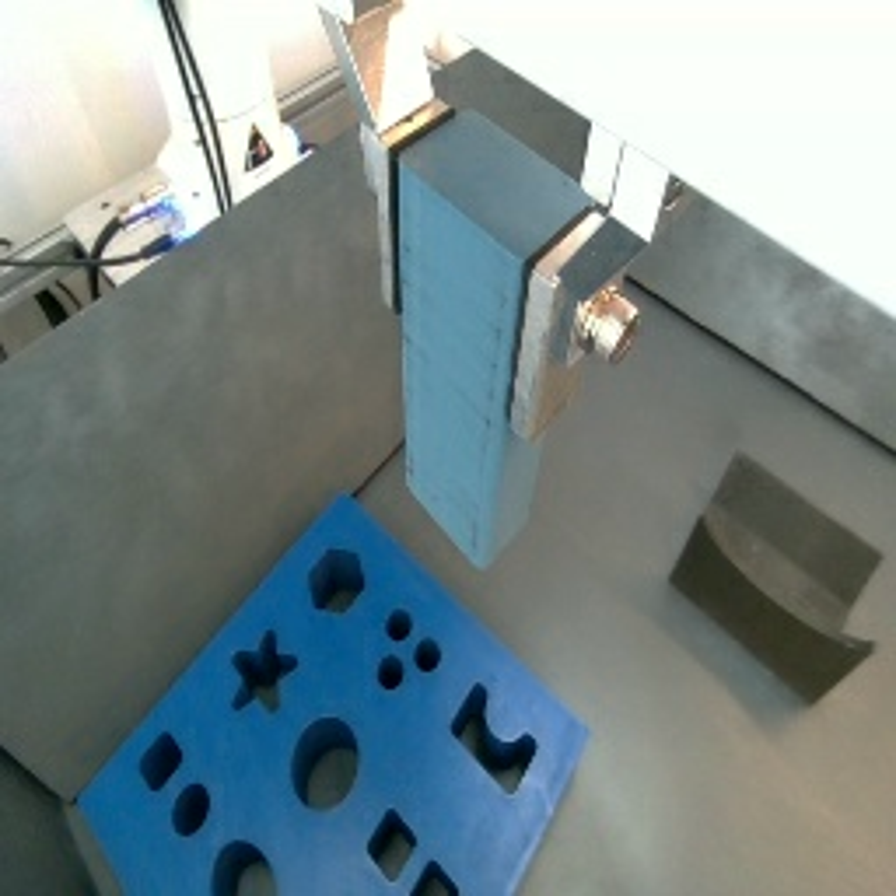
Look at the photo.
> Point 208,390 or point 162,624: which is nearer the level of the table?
point 162,624
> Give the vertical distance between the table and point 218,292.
about 135 mm
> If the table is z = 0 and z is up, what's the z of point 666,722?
about 0 mm
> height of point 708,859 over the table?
about 0 mm
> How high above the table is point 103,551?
about 77 mm
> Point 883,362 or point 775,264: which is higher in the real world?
point 775,264
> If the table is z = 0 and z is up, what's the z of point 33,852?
about 33 mm
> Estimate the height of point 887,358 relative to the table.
about 64 mm
